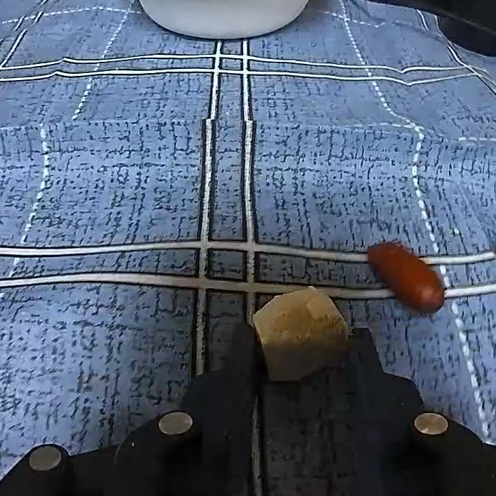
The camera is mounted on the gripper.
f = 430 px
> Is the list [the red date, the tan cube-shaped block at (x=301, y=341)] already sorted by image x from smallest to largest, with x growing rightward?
No
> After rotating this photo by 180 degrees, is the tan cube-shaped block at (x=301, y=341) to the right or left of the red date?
Right
